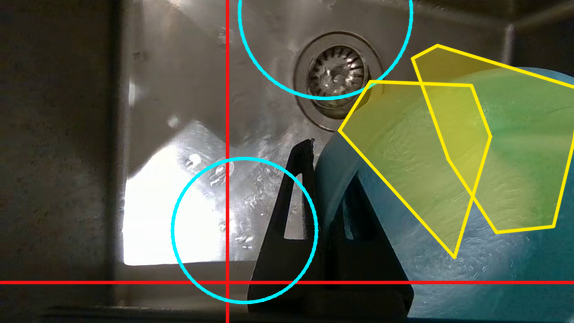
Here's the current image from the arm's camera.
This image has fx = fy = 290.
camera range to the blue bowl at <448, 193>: 149 millimetres.
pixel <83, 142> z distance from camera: 228 millimetres.
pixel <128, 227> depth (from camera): 305 millimetres.
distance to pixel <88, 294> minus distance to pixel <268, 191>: -84 millimetres.
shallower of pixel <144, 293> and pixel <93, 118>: Pixel <93, 118>.
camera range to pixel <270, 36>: 315 millimetres.
